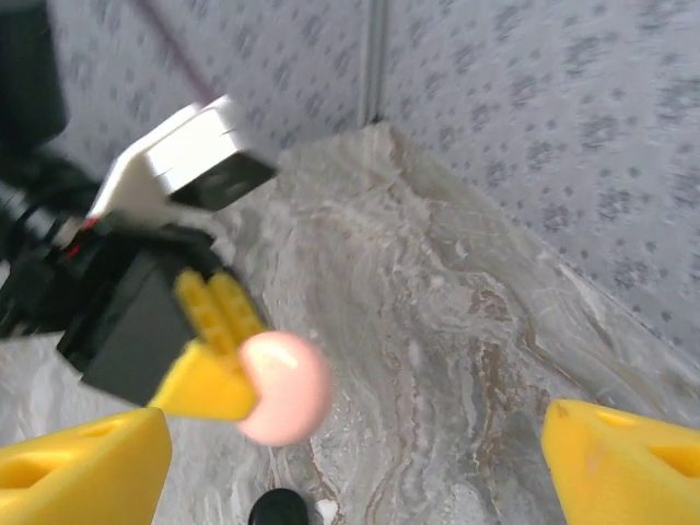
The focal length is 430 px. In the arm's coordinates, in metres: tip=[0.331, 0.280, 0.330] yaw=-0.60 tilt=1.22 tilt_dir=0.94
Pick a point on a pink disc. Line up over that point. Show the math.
Pink disc: at (288, 371)
Spot straight below the gripper: below the image
Gap right in the image ≈ -0.023 m
Gap up in the image ≈ 0.052 m
Image right, in the arm's axes = (cos(yaw), sin(yaw)) = (cos(-0.60), sin(-0.60)) = (0.825, -0.565)
Image up, in the arm's axes = (-sin(yaw), cos(yaw)) = (0.565, 0.825)
Move = gap right * image right + gap up * image up = -0.023 * (0.825, -0.565) + 0.052 * (0.565, 0.825) = (0.010, 0.056) m
New position = tip + move = (0.331, 0.280) + (0.010, 0.056) = (0.341, 0.336) m
Distance to move = sqrt(0.010^2 + 0.056^2) = 0.057 m
Lined up before the move (within 0.02 m)? 0.057 >= 0.02, so no
